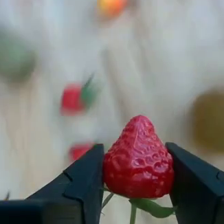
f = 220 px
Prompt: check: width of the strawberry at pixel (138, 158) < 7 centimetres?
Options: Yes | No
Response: Yes

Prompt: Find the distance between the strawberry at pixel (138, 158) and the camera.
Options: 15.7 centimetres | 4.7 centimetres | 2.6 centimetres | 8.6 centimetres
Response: 8.6 centimetres

